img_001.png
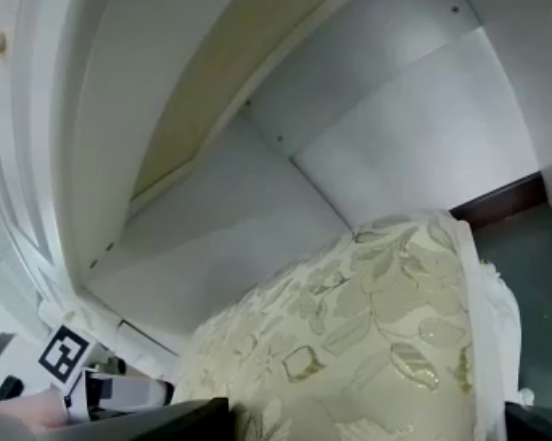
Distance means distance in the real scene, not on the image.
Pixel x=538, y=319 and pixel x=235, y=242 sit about 68.7 cm from each other.
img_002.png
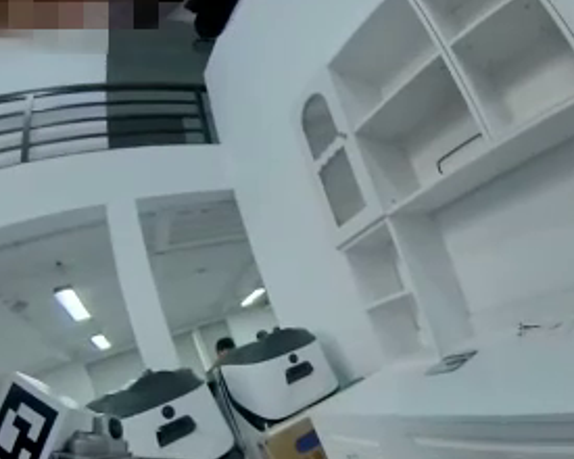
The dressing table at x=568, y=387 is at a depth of 30.9 cm.
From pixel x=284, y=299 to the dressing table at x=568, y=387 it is 194.2 cm.
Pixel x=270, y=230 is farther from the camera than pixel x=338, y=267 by 63.5 cm.
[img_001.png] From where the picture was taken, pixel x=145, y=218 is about 42.9 cm away.
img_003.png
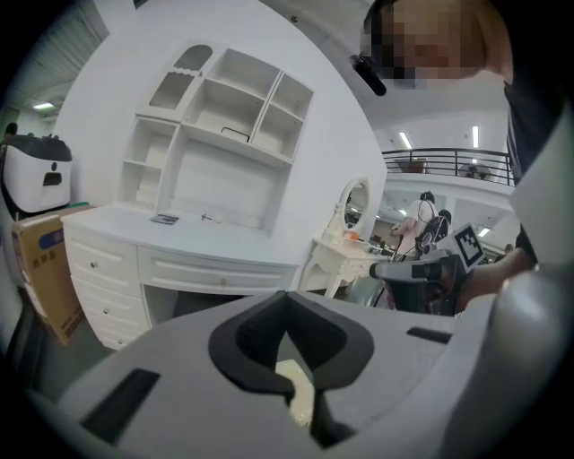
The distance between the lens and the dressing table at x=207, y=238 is 53.0 cm.
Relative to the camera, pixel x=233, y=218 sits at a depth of 96.8 cm.
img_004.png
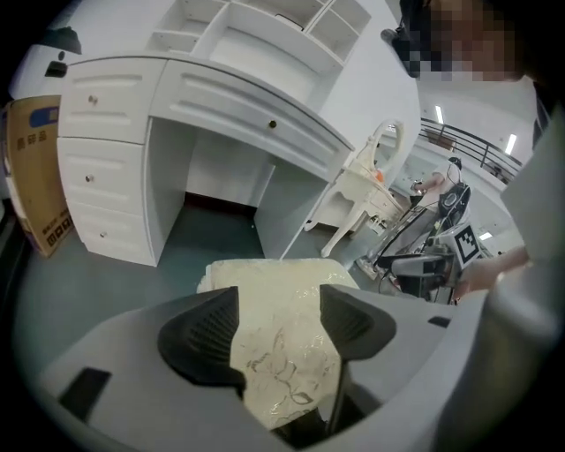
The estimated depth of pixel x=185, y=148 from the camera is 56.2 cm.
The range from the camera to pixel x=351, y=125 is 94.9 cm.
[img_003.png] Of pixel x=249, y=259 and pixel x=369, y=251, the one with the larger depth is pixel x=369, y=251.
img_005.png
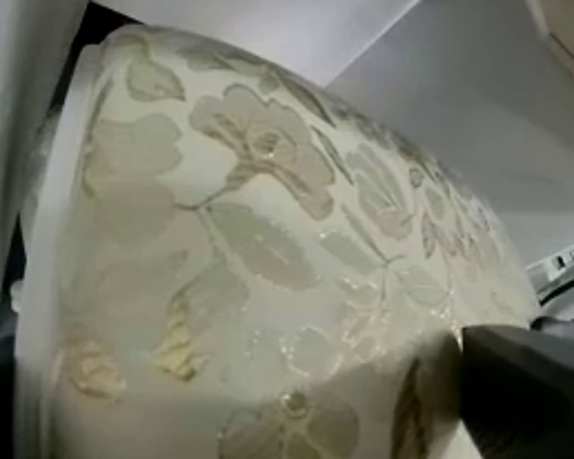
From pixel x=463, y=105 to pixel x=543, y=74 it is 15.3 cm.
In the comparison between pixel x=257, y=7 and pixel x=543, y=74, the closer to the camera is pixel x=543, y=74.
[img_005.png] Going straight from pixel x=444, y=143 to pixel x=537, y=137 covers 16.8 cm.
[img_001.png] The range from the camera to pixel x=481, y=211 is 55.7 cm.
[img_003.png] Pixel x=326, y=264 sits 120.4 cm from the camera.
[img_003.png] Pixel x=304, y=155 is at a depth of 112.2 cm.
